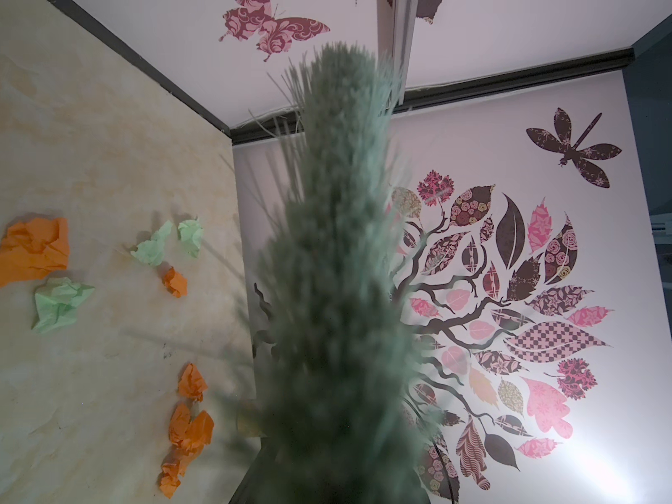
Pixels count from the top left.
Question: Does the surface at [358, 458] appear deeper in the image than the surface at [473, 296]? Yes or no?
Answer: no

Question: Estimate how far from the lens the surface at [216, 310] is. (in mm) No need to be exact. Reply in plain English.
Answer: 562 mm or so.

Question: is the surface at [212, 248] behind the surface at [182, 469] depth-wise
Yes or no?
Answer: yes

